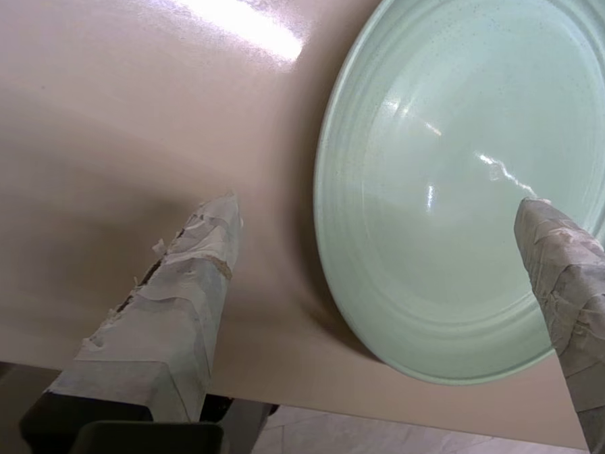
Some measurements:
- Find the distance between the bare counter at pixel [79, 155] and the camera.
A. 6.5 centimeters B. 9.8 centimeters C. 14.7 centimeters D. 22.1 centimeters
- C. 14.7 centimeters
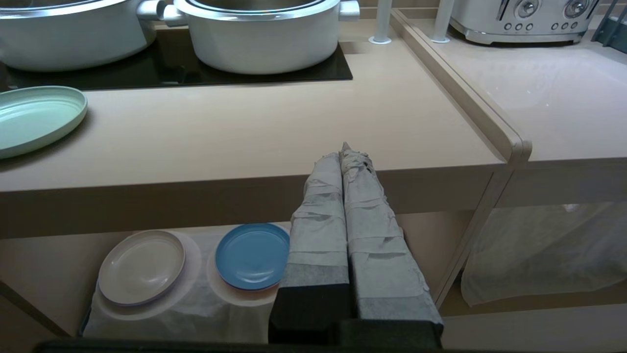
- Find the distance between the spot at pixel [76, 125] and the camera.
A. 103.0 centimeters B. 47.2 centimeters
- B. 47.2 centimeters
